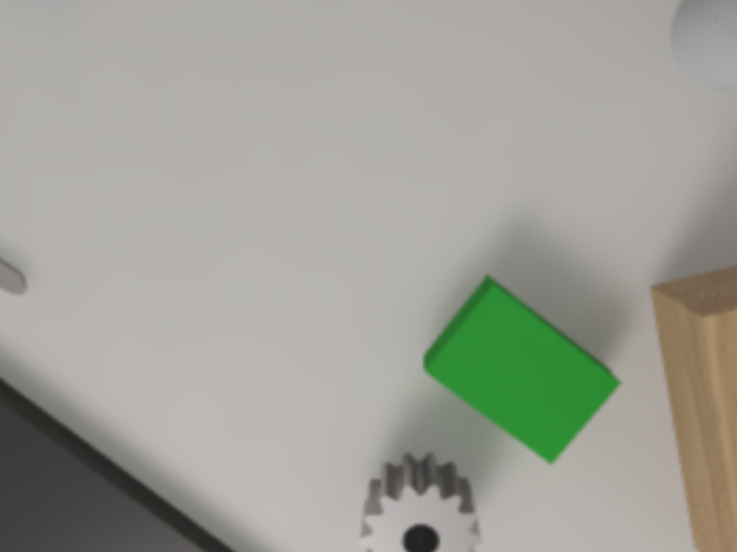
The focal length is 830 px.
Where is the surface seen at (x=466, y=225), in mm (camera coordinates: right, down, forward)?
(26, -13, 220)

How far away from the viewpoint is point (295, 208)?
22.2cm

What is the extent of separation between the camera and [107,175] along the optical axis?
222mm

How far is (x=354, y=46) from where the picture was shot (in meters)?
0.214

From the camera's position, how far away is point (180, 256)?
22.5cm

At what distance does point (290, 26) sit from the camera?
0.214m

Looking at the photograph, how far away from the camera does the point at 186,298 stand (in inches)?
8.93

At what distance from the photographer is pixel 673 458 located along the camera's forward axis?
0.229 meters

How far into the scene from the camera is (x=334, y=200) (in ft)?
0.724
